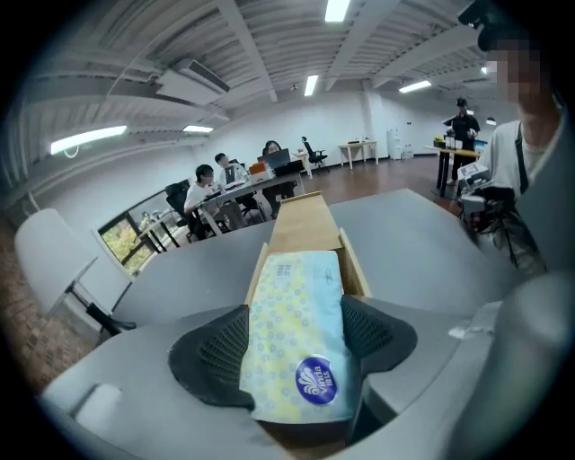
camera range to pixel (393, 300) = 18 cm
